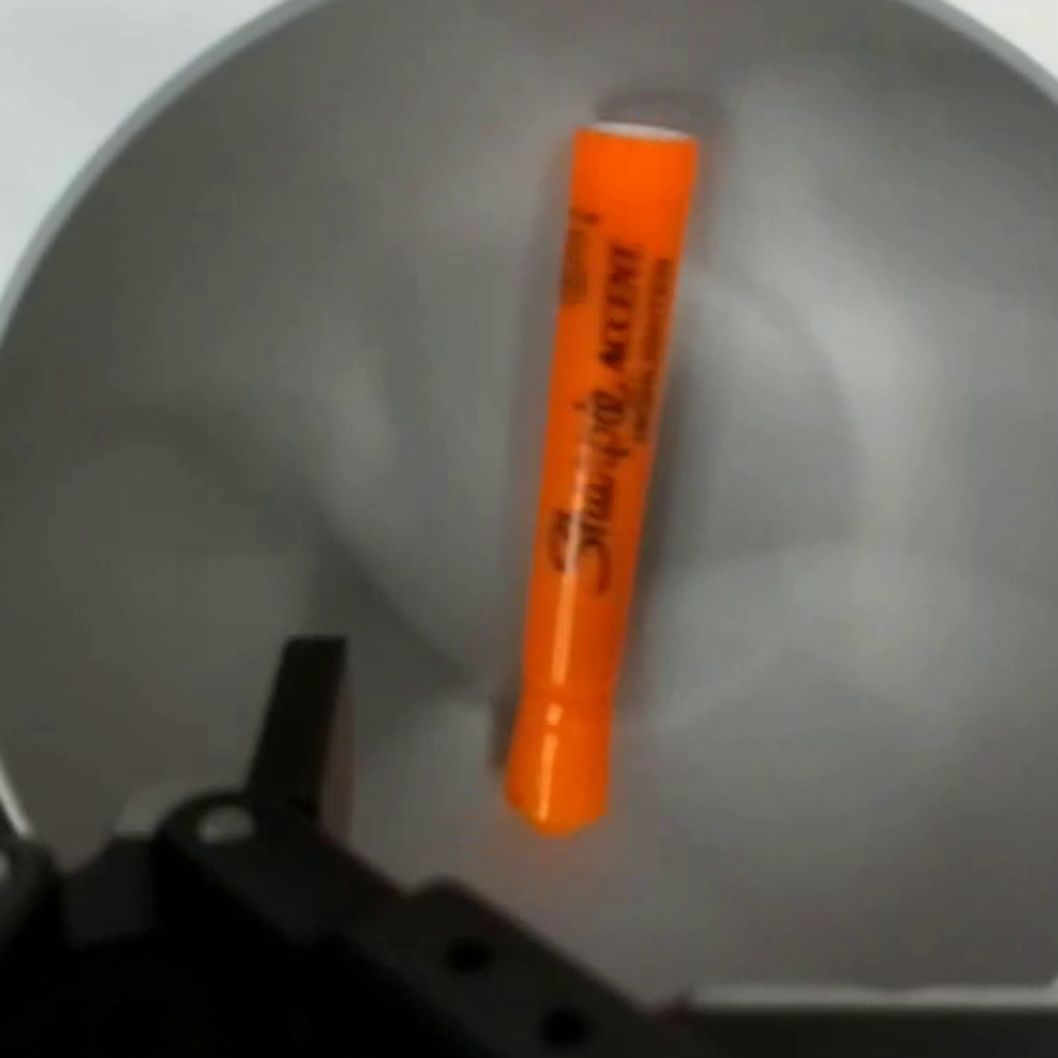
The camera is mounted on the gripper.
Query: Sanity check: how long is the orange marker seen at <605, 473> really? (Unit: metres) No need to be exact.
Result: 0.12 metres
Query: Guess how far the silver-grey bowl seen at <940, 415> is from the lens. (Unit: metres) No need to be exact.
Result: 0.22 metres
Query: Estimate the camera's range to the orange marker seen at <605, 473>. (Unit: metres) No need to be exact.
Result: 0.21 metres
